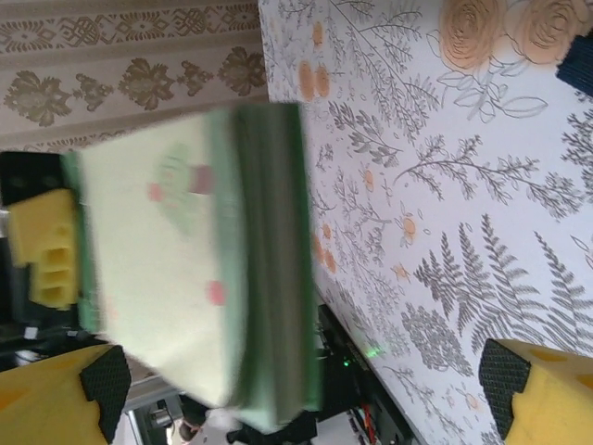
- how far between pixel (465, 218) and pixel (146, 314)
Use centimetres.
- 16.7 cm.
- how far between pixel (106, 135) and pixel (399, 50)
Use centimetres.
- 44.1 cm.
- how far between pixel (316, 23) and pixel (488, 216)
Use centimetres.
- 22.6 cm.
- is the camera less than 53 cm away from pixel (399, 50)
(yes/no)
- Yes.
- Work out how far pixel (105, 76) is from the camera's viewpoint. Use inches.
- 18.7 in.
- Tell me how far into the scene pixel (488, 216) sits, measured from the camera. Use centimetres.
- 18.4 cm.
